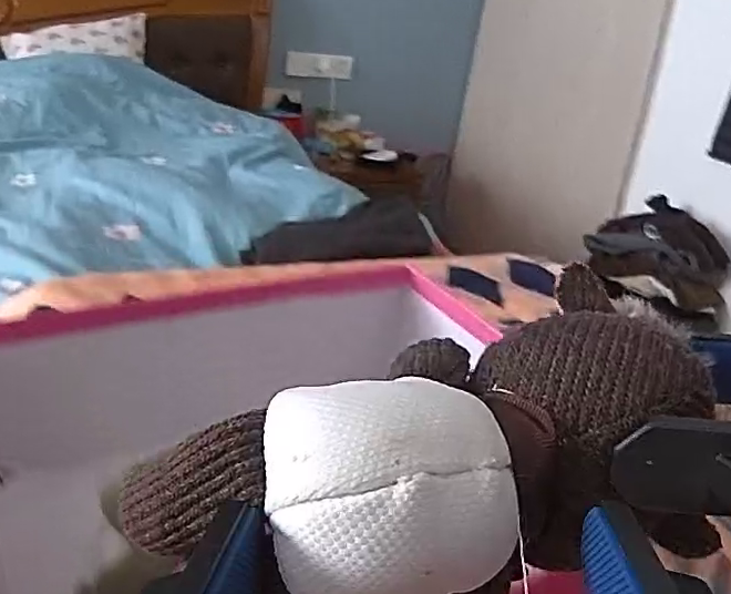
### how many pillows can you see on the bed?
There is one pillow visible on the bed.

### What is the distance between the open pink box located at (x=192, y=358) and the white belly located at (x=390, y=502), measured point to point (centimeters)?
30.7

### Which has the lower depth value, the spot at (x=425, y=95) or the spot at (x=64, y=347)?
spot at (x=64, y=347)

### Which is nearer to the camera, would you say: the open pink box located at (x=192, y=358) or the white belly located at (x=390, y=502)?
white belly

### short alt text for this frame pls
Brown knit toy held over a box

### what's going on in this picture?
A gripper is holding a brown knitted stuffed toy with a white middle by a pink-rimmed box, with a blue-covered bed and a cluttered bedside table in the background.

